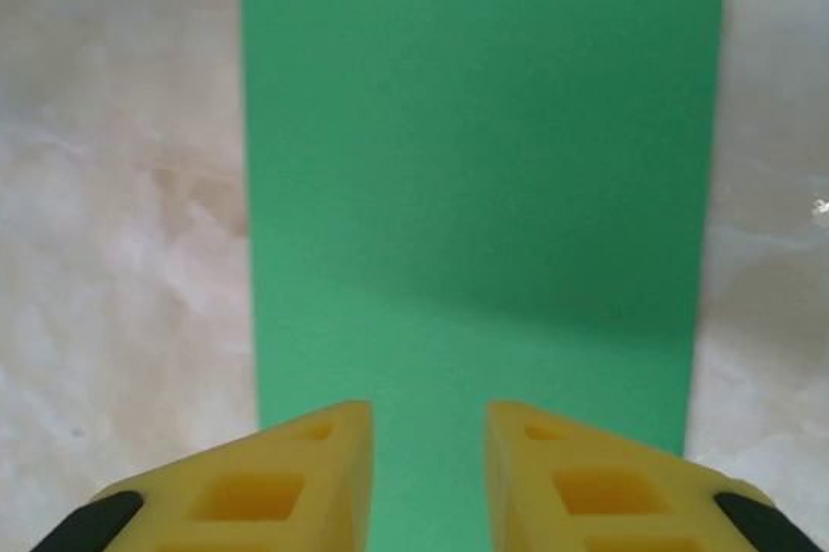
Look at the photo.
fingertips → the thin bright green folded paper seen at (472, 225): 50 mm
